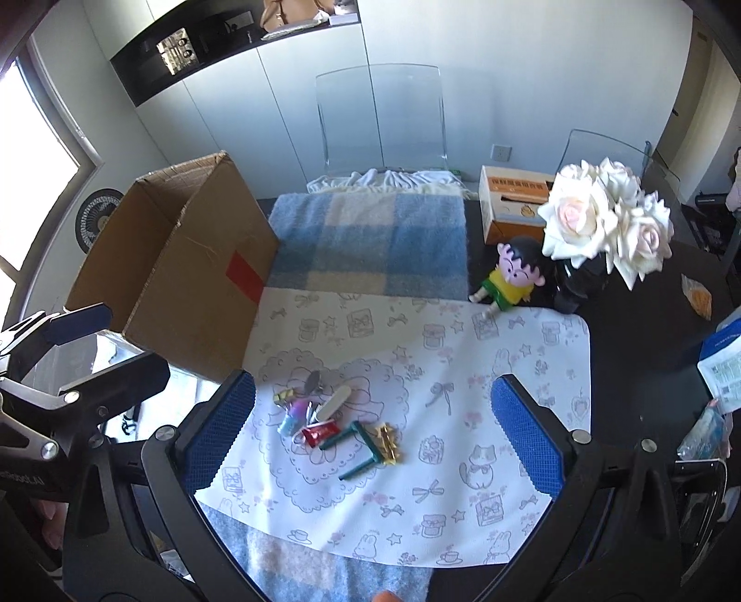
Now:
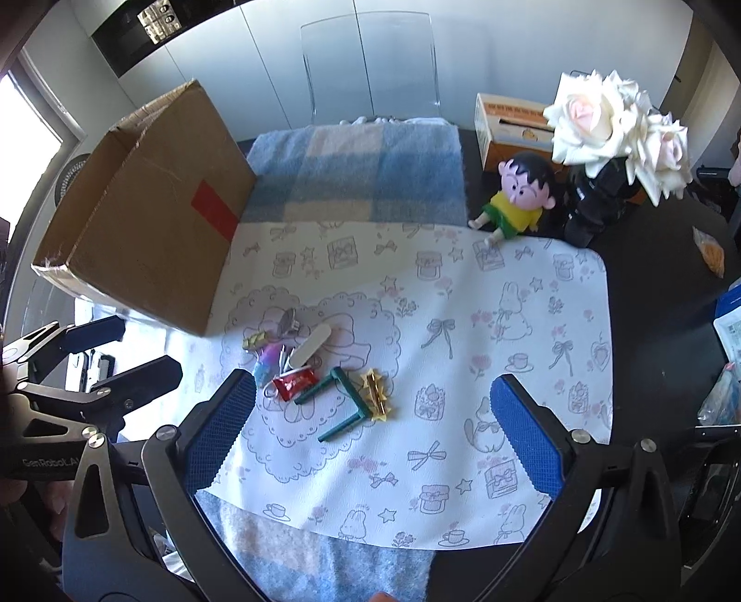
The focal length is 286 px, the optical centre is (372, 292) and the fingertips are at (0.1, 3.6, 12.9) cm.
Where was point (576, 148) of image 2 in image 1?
[563, 243]
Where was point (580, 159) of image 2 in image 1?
[566, 254]
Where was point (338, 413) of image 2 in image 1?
[356, 457]
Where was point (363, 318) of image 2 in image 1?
[378, 381]
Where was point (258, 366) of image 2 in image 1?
[288, 417]
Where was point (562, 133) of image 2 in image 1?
[552, 231]
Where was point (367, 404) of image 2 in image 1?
[380, 450]
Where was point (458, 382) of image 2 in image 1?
[455, 434]
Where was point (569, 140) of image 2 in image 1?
[557, 237]
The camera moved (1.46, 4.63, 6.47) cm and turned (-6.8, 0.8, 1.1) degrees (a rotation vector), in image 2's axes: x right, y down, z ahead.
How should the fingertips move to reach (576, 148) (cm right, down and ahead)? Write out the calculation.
Same point in image 1: (563, 243)
Lens distortion: too large to triangulate
Estimated depth ≈ 18.7 cm
Right of the camera ≈ 18.7 cm
Down from the camera ≈ -13.2 cm
From the fingertips = (right, down, depth) − fingertips = (18.7, -13.2, 18.7) − (0.1, 3.6, 12.9) = (18.6, -16.8, 5.8) cm
If I closed now, would that point be between the fingertips? no
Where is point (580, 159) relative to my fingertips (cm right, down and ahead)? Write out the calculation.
Same point in image 1: (566, 254)
Lens distortion: too large to triangulate
Estimated depth ≈ 18.9 cm
Right of the camera ≈ 19.2 cm
Down from the camera ≈ -12.3 cm
From the fingertips = (right, down, depth) − fingertips = (19.2, -12.3, 18.9) − (0.1, 3.6, 12.9) = (19.1, -15.9, 6.0) cm
If I closed now, would that point be between the fingertips? no
